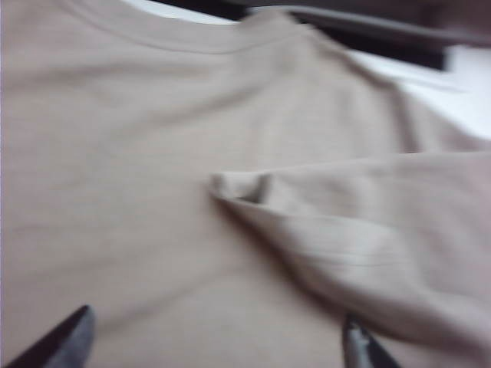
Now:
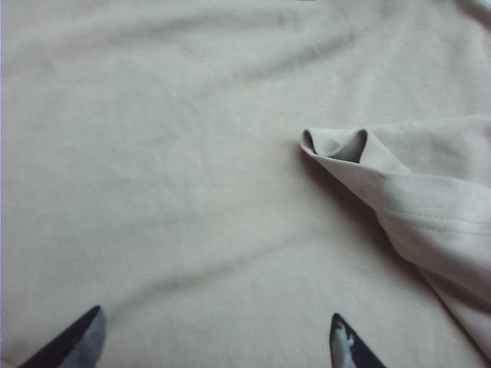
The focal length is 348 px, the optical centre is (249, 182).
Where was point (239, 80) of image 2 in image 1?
[152, 126]
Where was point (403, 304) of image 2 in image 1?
[312, 333]
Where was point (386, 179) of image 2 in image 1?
[287, 219]
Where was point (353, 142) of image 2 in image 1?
[259, 185]
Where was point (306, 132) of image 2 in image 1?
[218, 175]
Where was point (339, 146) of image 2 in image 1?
[248, 188]
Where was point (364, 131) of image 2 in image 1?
[269, 174]
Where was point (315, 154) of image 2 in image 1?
[226, 197]
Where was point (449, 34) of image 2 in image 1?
[339, 87]
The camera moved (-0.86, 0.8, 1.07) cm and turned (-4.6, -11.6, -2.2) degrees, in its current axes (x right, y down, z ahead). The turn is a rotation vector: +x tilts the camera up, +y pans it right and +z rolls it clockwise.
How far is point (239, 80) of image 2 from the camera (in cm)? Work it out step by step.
Match in image 1: (152, 126)
Lens distortion: small
Corrected for the turn = (152, 126) rotated by (4.6, 11.6, 2.2) degrees = (227, 97)
Parallax in y = 97 - 80 = 17 px
Pixels from centre = 97 - 182 = -85 px
Depth = (focal length · move down - pixels from centre · move ahead) / parallax = (348 · 0.8 - (-85) · 1.07) / 17 = (278.4 - (-90.95)) / 17 = 369.35 / 17 = 21.7 cm
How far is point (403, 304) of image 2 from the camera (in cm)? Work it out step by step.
Match in image 1: (312, 333)
Lens distortion: small
Corrected for the turn = (312, 333) rotated by (4.6, 11.6, 2.2) degrees = (380, 312)
Parallax in x = 380 - 403 = -23 px
Pixels from centre = 380 - 249 = 131 px
Depth = (focal length · move right - pixels from centre · move ahead) / parallax = (348 · (-0.86) - 131 · 1.07) / (-23) = (-299.28 - 140.17) / (-23) = -439.45 / (-23) = 19.1 cm
